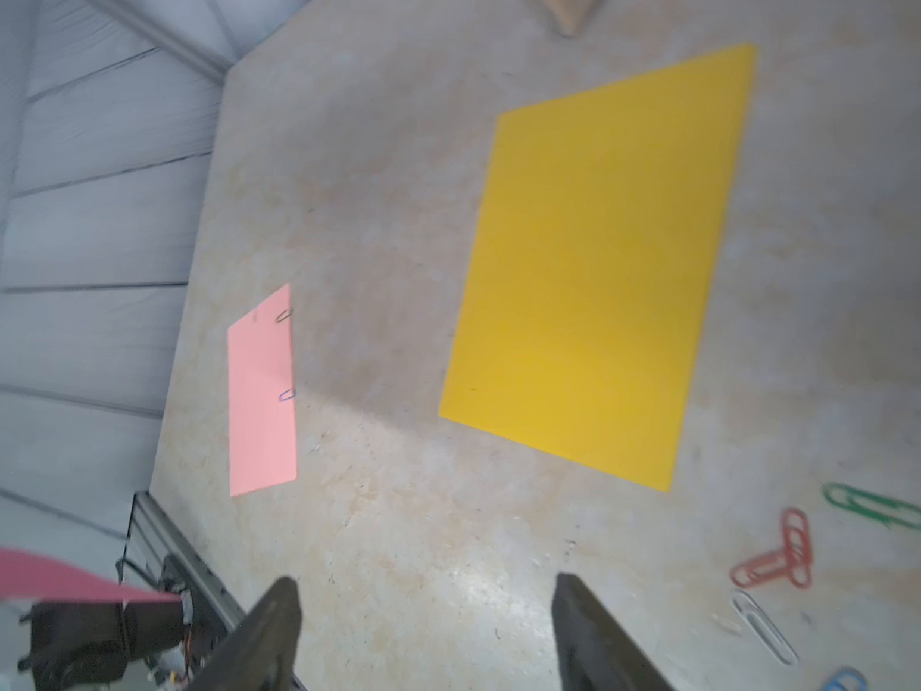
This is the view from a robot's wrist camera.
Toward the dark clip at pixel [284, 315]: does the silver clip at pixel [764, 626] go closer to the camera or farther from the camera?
farther
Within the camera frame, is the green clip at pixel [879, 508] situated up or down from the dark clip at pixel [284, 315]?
down
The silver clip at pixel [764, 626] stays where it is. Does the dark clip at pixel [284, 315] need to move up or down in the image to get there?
down
